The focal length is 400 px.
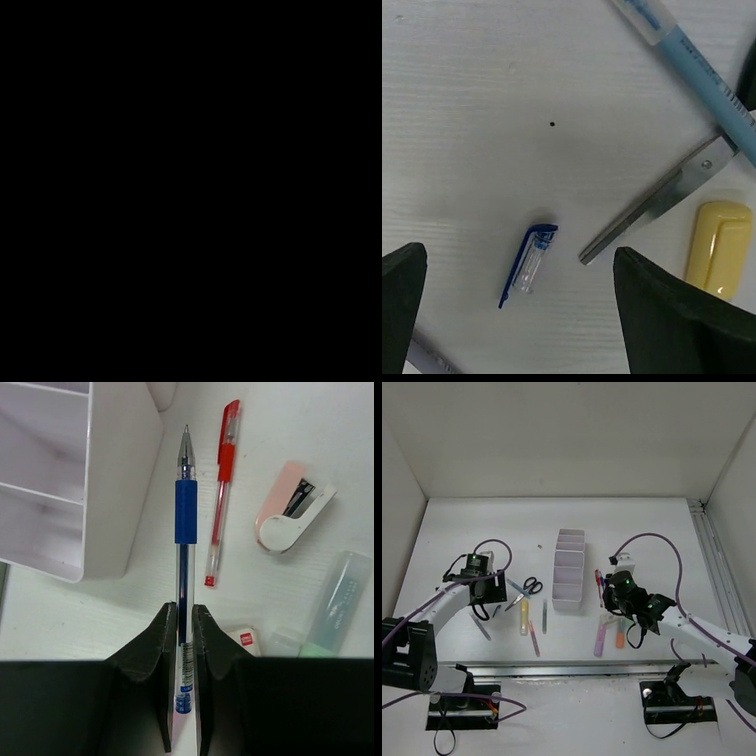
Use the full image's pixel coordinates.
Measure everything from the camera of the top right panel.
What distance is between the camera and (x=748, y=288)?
21.2 centimetres

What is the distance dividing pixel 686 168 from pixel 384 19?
137 mm

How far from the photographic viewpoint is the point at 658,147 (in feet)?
0.583

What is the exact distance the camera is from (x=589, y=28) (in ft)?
0.514

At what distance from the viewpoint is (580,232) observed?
18.4 centimetres

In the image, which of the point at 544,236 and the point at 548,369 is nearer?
the point at 544,236

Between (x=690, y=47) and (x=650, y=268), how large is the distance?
8.7 cm

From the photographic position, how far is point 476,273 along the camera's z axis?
0.598 feet

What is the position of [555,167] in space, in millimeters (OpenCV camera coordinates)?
(-6, -8, 172)

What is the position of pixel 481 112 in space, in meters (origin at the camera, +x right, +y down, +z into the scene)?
(-0.036, -0.030, 0.159)

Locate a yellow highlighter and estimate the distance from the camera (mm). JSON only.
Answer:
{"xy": [720, 247], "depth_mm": 184}

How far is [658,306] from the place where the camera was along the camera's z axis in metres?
0.096

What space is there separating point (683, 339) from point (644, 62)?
0.382ft

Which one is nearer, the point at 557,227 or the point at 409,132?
the point at 409,132

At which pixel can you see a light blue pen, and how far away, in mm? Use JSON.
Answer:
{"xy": [703, 65], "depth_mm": 155}

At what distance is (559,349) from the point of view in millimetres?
205

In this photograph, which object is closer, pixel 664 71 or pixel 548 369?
pixel 664 71

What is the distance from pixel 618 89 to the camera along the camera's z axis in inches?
6.54

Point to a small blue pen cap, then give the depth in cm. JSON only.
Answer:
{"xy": [530, 260], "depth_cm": 18.4}

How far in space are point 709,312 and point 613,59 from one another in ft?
0.360
